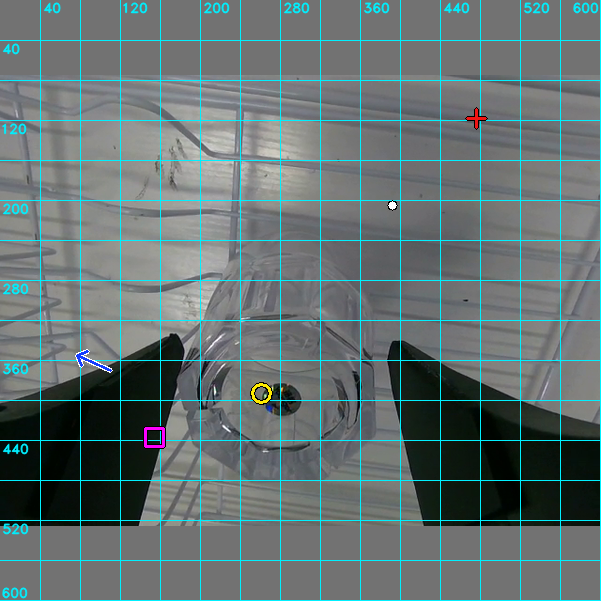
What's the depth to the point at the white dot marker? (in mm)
I'd estimate 201 mm.
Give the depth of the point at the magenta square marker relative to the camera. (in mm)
About 124 mm.
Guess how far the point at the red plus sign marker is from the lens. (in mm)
Its depth is about 183 mm.
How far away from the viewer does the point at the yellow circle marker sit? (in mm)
I'd estimate 120 mm.
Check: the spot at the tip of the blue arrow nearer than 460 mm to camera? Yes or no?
Yes.
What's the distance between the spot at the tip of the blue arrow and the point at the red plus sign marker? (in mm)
I get 282 mm.
